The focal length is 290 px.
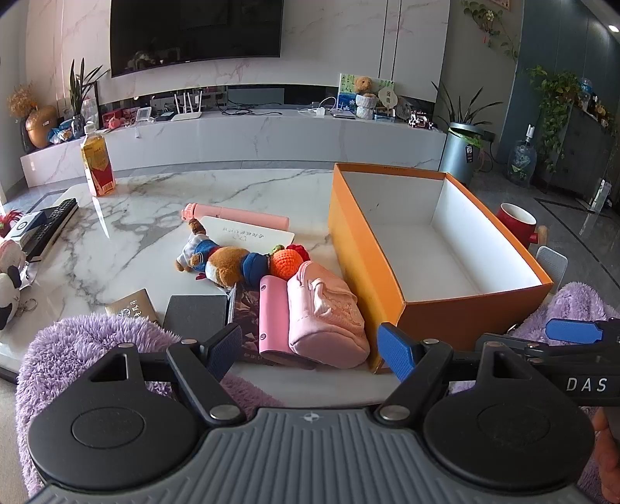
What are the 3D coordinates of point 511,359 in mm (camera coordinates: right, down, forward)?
(66, 33, 74)

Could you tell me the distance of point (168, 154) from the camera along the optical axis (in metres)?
1.664

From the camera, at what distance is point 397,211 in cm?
49.4

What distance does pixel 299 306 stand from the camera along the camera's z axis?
26.7 centimetres

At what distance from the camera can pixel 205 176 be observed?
0.638m

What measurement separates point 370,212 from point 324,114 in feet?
4.878

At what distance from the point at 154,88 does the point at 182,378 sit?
7.199 feet

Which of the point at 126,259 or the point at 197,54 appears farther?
the point at 197,54

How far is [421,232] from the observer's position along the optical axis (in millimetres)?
500

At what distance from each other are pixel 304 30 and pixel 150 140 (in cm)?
123.5

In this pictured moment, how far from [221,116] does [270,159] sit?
1.396 feet

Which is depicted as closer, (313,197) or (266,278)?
(266,278)

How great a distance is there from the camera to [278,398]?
10.20 inches

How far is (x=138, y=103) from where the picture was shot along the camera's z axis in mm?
1614

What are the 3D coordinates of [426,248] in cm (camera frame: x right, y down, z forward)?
(19.5, -1.8, 46.3)

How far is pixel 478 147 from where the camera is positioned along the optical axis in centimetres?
152.3
